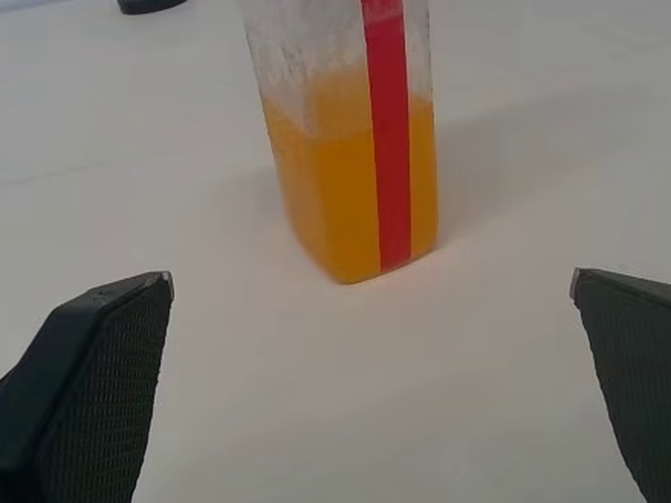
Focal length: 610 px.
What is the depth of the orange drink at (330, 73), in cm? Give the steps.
Physical span ≈ 5.5 cm
Opposite edges: (258, 77), (430, 68)
Span in the image = √((430 − 258)² + (77 − 68)²) = 172 px
Depth = focal length × physical span ÷ span in the image = 610 × 5.5 ÷ 172 = 19.5 cm
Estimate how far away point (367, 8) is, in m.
0.163
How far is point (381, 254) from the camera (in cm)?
20.8
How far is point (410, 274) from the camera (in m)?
0.212
